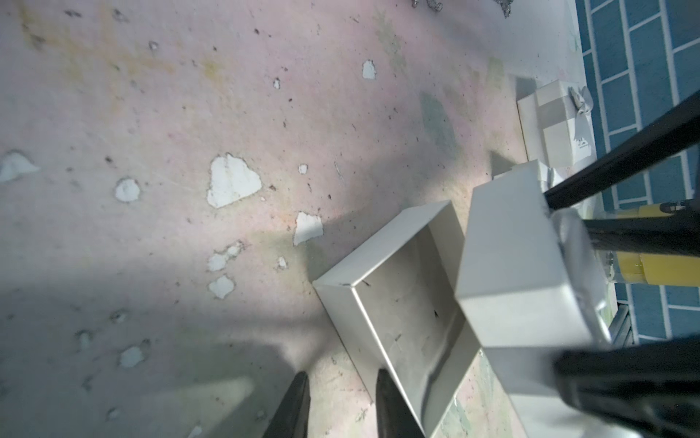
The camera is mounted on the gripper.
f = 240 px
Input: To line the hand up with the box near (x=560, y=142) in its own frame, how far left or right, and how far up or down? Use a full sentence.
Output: To line the gripper up with the box near (x=560, y=142) in its own frame, it should move 20.6 cm right and 5.6 cm up.
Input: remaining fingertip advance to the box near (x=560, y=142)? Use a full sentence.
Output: For the fingertips to be even with the box near (x=560, y=142), the arm must advance 18.2 cm.
